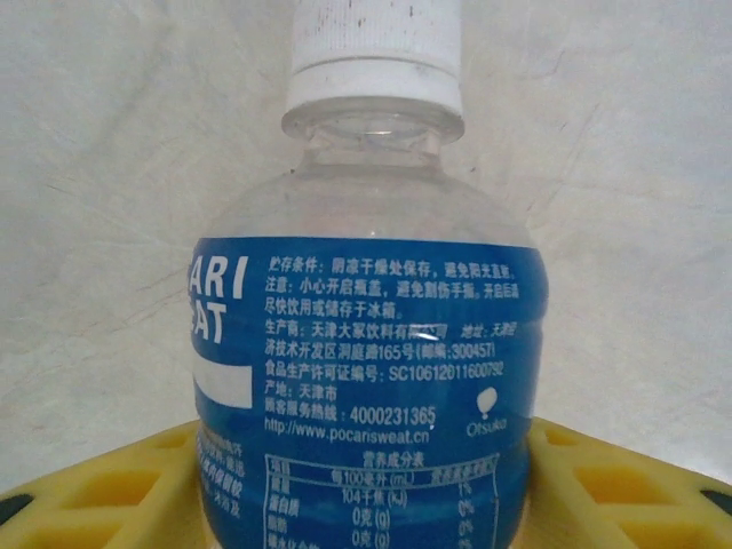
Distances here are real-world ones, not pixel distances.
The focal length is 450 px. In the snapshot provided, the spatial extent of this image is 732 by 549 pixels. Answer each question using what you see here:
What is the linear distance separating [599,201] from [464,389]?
95 millimetres

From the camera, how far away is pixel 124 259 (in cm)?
14.2

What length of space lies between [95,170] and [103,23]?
46mm

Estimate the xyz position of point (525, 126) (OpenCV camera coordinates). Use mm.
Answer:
(48, -43, 130)

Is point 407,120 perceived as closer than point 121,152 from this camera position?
Yes

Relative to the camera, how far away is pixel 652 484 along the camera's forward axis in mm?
68

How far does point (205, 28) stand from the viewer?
0.446 ft

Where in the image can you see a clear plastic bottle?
(366, 332)

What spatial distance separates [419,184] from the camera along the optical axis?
0.236 feet

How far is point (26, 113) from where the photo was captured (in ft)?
0.47

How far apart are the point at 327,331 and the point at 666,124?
0.408ft

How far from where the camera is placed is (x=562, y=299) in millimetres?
132

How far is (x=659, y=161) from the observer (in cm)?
12.7

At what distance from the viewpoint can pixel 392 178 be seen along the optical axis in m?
0.07

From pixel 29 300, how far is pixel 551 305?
165 mm

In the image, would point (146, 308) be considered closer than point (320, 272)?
No

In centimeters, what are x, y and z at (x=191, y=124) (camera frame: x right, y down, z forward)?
(-5.2, -4.7, 13.8)
